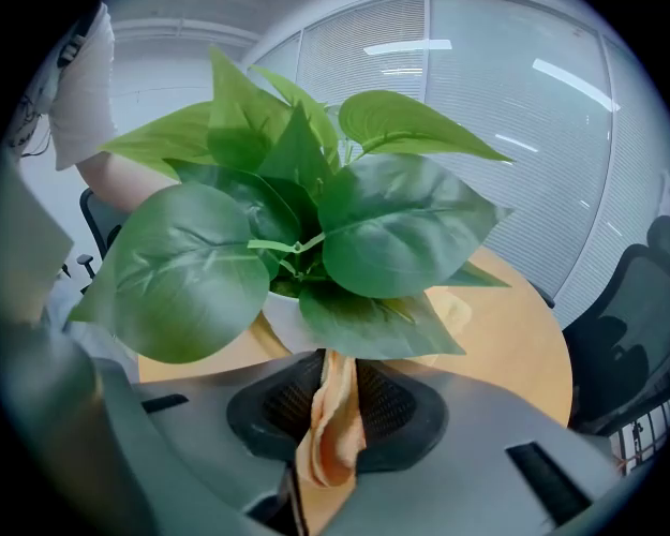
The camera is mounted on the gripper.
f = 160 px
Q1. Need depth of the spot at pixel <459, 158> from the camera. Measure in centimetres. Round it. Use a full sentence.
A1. Looking through the camera, the spot at pixel <459, 158> is about 63 cm away.

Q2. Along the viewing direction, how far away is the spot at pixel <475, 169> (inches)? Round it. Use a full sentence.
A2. The distance between the lens and the spot at pixel <475, 169> is 24 in.

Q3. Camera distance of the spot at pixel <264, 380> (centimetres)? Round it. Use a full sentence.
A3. Measured from the camera, the spot at pixel <264, 380> is 6 cm away.

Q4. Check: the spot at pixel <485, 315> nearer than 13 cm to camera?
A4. no

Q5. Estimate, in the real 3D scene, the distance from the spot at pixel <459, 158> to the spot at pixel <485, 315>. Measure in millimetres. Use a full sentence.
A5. The Euclidean distance from the spot at pixel <459, 158> to the spot at pixel <485, 315> measures 878 mm.

